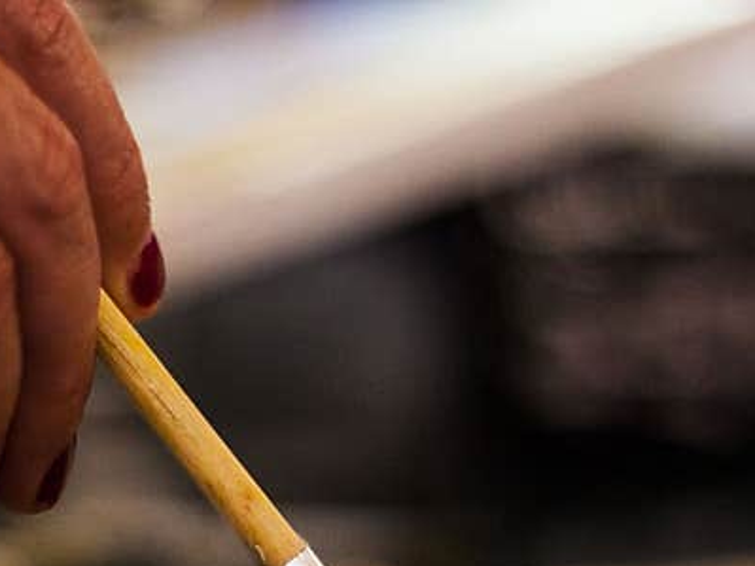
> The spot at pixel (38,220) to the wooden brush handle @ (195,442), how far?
The vector from the spot at pixel (38,220) to the wooden brush handle @ (195,442) has a length of 4 cm.
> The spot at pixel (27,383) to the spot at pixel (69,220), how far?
The vector from the spot at pixel (27,383) to the spot at pixel (69,220) has a length of 2 cm.
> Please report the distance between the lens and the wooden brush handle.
The range from the camera to the wooden brush handle is 34 cm.
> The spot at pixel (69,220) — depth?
Measured from the camera, the spot at pixel (69,220) is 33 cm away.
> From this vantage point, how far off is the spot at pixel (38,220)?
Along the camera's viewing axis, the spot at pixel (38,220) is 32 cm out.
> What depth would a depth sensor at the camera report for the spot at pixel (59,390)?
Looking through the camera, the spot at pixel (59,390) is about 34 cm away.
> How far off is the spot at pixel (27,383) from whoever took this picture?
In camera coordinates, the spot at pixel (27,383) has a depth of 34 cm.
